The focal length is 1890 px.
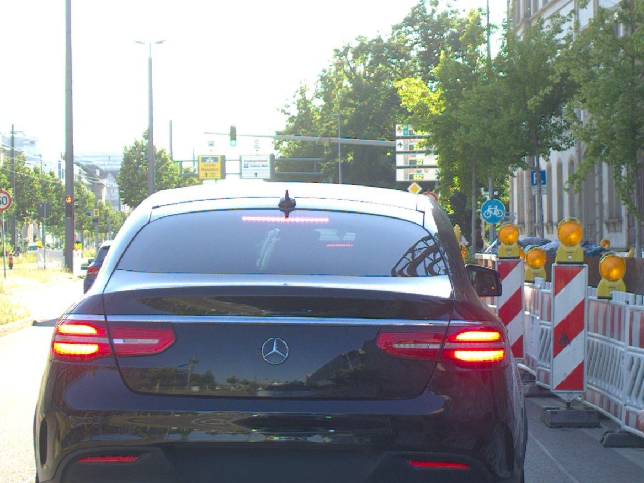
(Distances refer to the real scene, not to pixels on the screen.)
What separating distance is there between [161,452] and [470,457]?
1139 mm

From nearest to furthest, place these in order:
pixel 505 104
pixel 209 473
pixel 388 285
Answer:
1. pixel 209 473
2. pixel 388 285
3. pixel 505 104

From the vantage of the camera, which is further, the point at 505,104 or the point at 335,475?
the point at 505,104

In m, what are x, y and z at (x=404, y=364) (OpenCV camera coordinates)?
(0.30, 0.45, 6.96)

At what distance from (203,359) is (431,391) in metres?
0.85

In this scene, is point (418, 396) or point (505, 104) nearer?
point (418, 396)

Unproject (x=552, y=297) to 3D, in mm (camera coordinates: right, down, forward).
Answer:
(2192, 534, 17923)

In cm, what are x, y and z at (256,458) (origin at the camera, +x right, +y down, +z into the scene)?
(-24, 80, 700)

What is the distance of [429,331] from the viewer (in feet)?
23.2

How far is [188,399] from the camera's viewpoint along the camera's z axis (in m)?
7.07

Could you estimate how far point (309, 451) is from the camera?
6.97 meters

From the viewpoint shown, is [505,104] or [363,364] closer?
[363,364]

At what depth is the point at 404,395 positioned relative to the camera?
7.04 meters

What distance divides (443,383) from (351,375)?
35cm

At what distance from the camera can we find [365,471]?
6988mm

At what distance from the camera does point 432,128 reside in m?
60.8

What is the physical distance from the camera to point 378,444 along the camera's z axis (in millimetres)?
6920

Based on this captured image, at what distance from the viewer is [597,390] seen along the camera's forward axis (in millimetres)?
15327

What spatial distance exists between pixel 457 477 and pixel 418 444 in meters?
0.20

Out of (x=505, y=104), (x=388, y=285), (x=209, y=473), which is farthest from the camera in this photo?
(x=505, y=104)

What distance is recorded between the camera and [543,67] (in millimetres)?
41564

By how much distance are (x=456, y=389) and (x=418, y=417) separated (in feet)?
0.61

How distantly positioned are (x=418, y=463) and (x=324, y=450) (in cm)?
37
